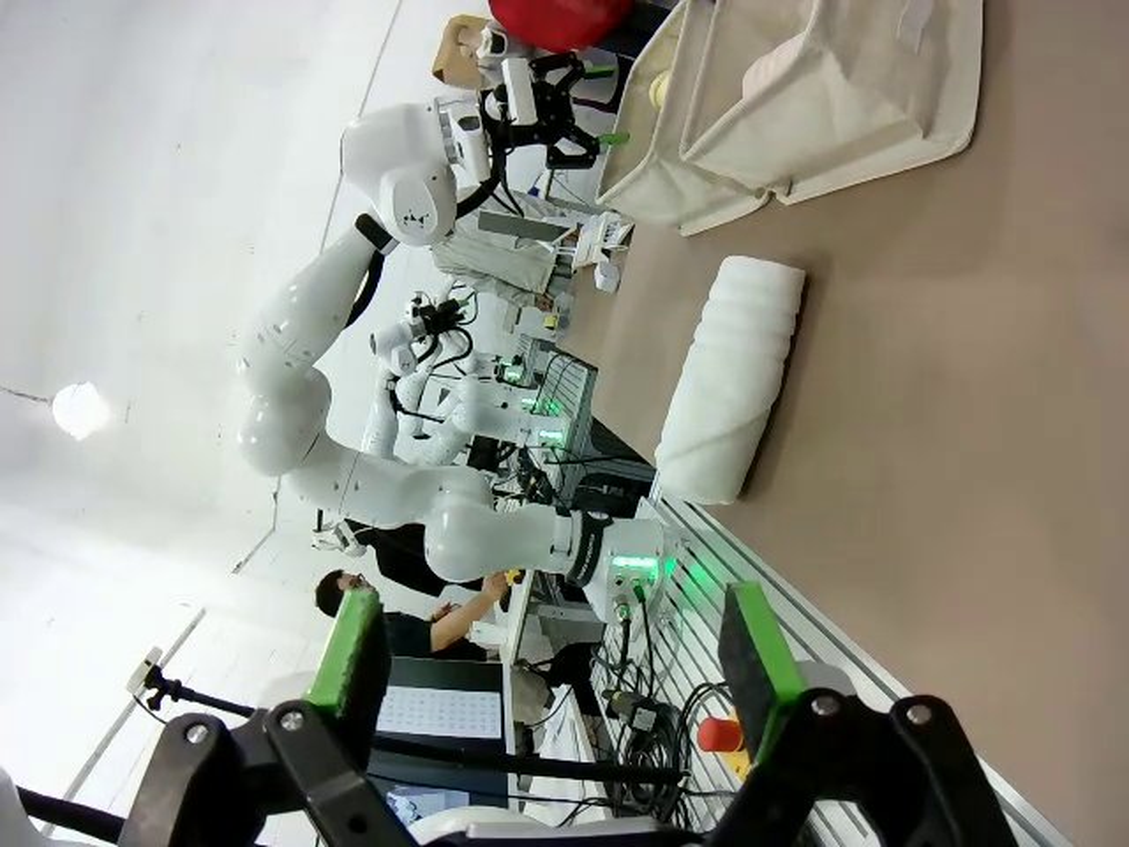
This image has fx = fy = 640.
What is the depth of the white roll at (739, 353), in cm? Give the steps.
Actual span ≈ 21.3 cm
Edges: (690, 502), (770, 262)
Apparent span = √((770 − 690)² + (502 − 262)²) = 253 px
Depth = focal length × actual span / apparent span = 640 × 21.3 / 253 = 53.9 cm
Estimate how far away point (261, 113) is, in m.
4.554
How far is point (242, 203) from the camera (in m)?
4.632
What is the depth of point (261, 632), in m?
3.804
